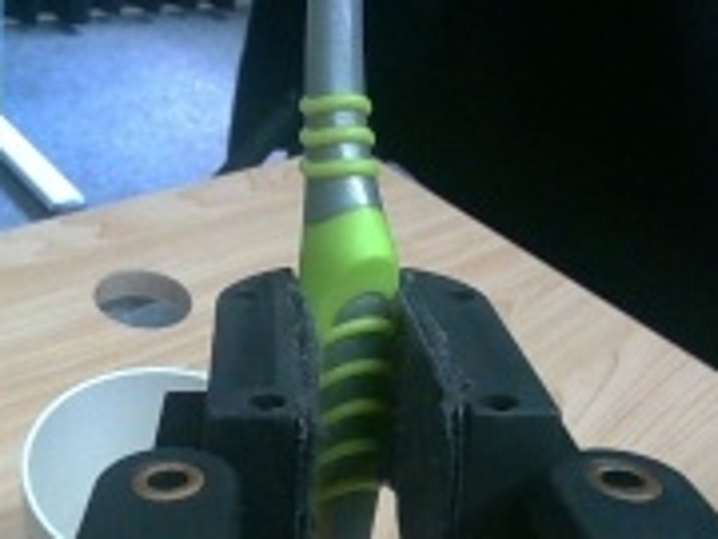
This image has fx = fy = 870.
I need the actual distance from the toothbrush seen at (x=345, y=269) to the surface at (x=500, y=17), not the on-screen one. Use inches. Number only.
56.0

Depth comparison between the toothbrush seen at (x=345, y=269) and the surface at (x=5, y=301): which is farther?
surface at (x=5, y=301)

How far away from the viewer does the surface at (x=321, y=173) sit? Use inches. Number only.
4.2

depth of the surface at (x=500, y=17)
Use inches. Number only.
57.1

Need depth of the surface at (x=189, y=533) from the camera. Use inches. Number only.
2.6

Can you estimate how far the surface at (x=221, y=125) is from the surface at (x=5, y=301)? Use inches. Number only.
67.7

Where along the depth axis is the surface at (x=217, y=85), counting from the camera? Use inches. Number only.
89.3

